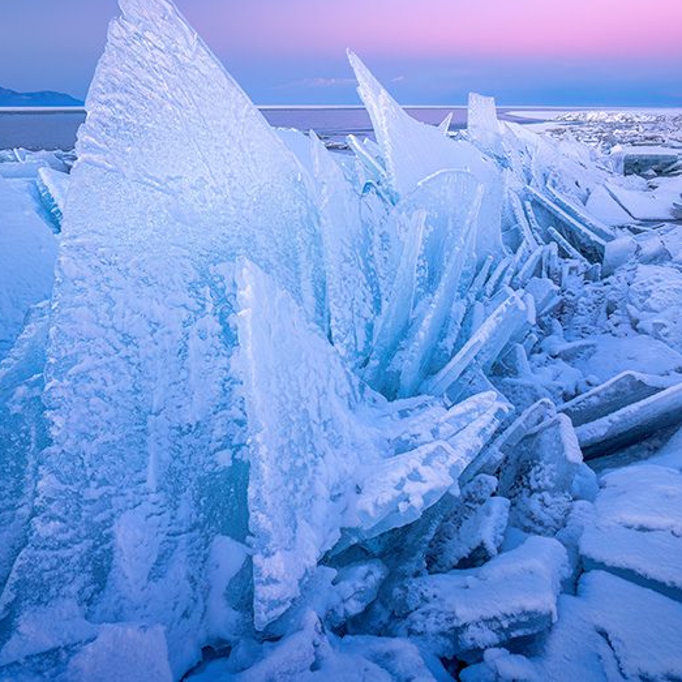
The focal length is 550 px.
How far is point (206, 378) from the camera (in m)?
1.030
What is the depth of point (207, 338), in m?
1.046
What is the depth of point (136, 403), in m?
0.961
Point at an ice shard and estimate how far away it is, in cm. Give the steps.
Pixel: (330, 446)
Endpoints: (247, 261), (364, 537)
Size in pixels = sqrt((364 - 247)^2 + (537 - 261)^2) = 300 px
True size: about 55.0 cm
Depth = focal length * true size / size in pixels = 550 * 55.0 / 300 = 100.8 cm
